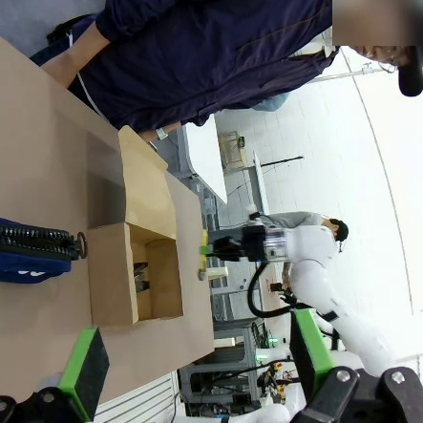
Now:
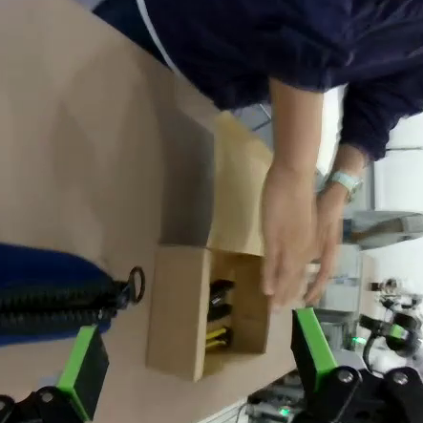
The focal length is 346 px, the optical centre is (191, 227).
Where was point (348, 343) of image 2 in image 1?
[262, 343]
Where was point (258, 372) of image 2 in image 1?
[182, 347]
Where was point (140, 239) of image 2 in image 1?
[75, 223]
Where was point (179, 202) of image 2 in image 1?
[98, 199]
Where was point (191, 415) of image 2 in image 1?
[135, 377]
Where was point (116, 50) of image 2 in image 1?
[48, 86]
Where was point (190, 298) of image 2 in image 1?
[119, 260]
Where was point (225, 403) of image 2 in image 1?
[161, 371]
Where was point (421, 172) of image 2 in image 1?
[305, 179]
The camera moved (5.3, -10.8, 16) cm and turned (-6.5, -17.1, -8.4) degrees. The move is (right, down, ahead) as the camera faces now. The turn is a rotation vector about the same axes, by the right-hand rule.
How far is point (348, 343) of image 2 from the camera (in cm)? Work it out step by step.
Same point in image 1: (262, 343)
Lens distortion: too large to triangulate
Depth by eye ≈ 247.4 cm
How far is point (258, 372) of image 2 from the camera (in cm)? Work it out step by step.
Same point in image 1: (182, 347)
Lens distortion: too large to triangulate
Depth by eye ≈ 79.1 cm
